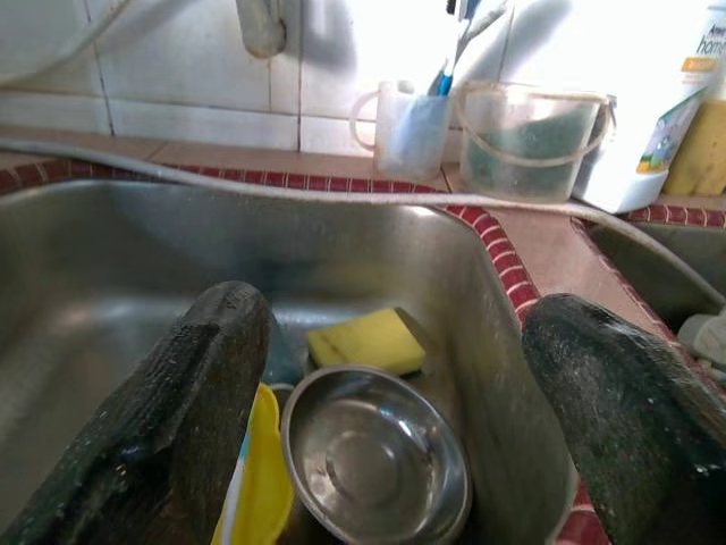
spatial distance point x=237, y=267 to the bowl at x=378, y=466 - 0.221 m
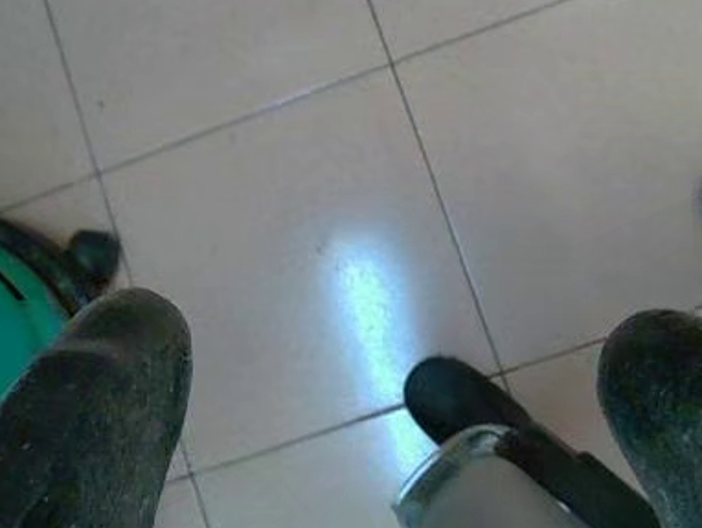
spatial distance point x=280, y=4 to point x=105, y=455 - 0.676 m
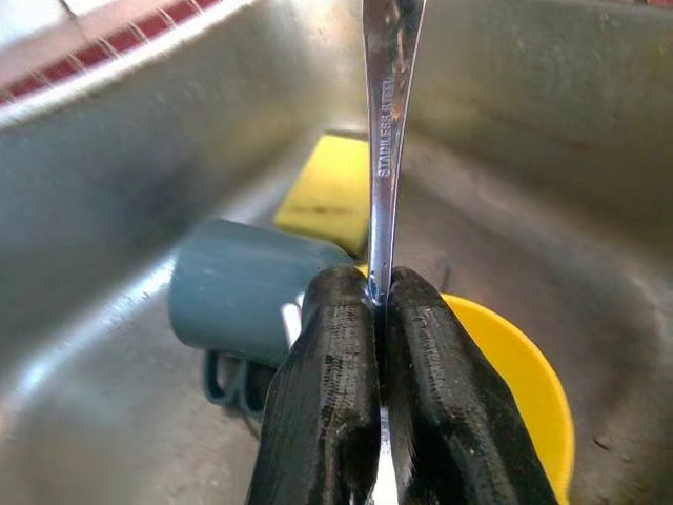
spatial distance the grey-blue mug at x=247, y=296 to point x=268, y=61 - 0.165 m
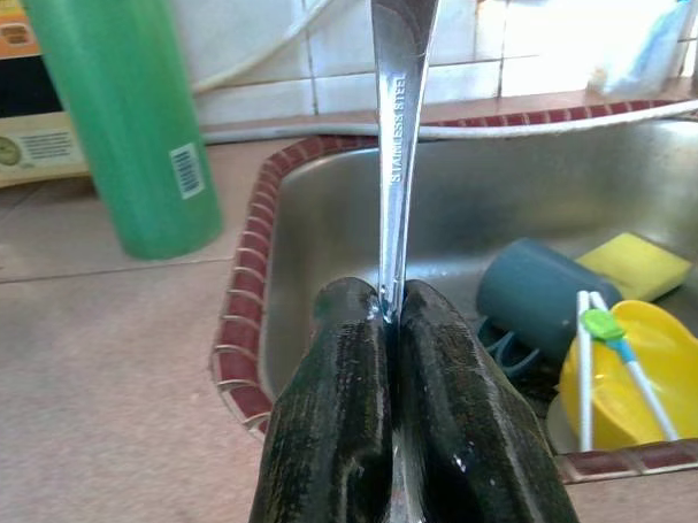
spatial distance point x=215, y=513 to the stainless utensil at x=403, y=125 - 0.115 m
